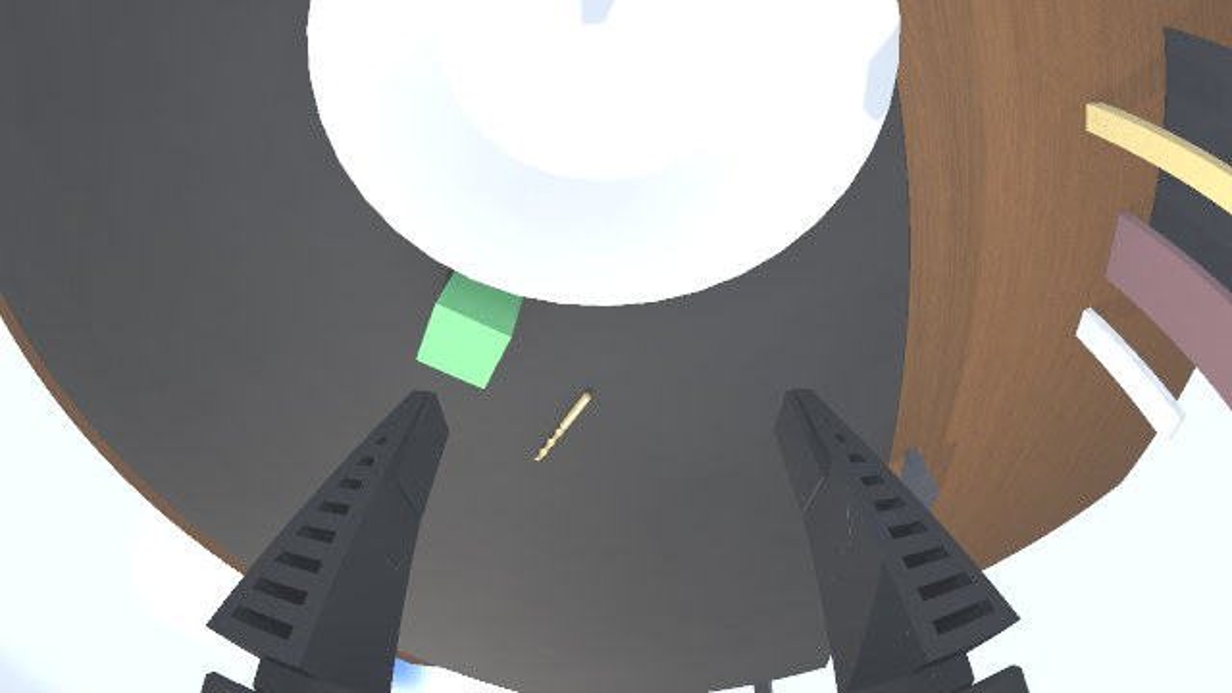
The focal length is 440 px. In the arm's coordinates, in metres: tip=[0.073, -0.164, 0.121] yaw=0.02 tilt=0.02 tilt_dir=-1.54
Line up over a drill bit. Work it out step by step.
Drill bit: at (564, 424)
Spot straight below the gripper: (610, 286)
Gap right in the picture ≈ -0.023 m
Gap up in the picture ≈ -0.083 m
Picture right, in the arm's axes = (cos(yaw), sin(yaw)) = (cos(0.02), sin(0.02)) = (1.000, 0.020)
Picture up, in the arm's axes = (-sin(yaw), cos(yaw)) = (-0.020, 1.000)
Move = gap right × picture right + gap up × picture up = -0.023 × (1.000, 0.020) + (-0.083) × (-0.020, 1.000) = (-0.021, -0.083) m
New position = tip + move = (0.073, -0.164) + (-0.021, -0.083) = (0.052, -0.247) m
Distance to move = √((-0.021)² + (-0.083)²) = 0.086 m
Lined up to begin with (within 0.02 m)? 0.086 ≥ 0.02, so no
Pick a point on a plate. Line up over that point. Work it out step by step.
Plate: at (603, 131)
Spot straight below the gripper: (610, 286)
Gap right in the picture ≈ -0.002 m
Gap up in the picture ≈ 0.048 m
Picture right, in the arm's axes = (cos(yaw), sin(yaw)) = (cos(0.02), sin(0.02)) = (1.000, 0.020)
Picture up, in the arm's axes = (-sin(yaw), cos(yaw)) = (-0.020, 1.000)
Move = gap right × picture right + gap up × picture up = -0.002 × (1.000, 0.020) + 0.048 × (-0.020, 1.000) = (-0.003, 0.048) m
New position = tip + move = (0.073, -0.164) + (-0.003, 0.048) = (0.070, -0.116) m
Distance to move = √((-0.003)² + 0.048²) = 0.048 m
Lined up to begin with (within 0.02 m)? 0.048 ≥ 0.02, so no
